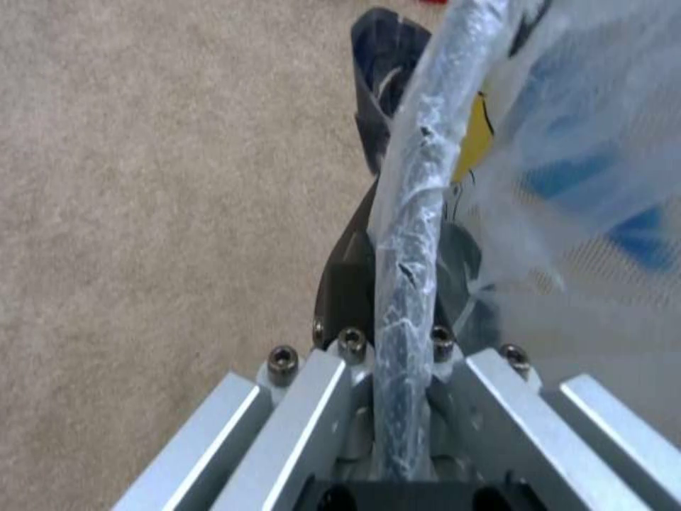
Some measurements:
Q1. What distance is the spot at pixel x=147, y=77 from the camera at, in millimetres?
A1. about 487 mm

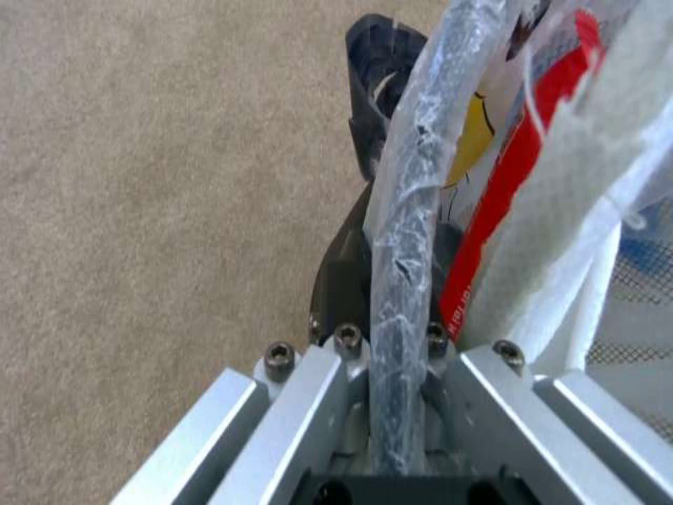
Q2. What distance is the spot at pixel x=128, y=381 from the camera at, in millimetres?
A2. about 369 mm

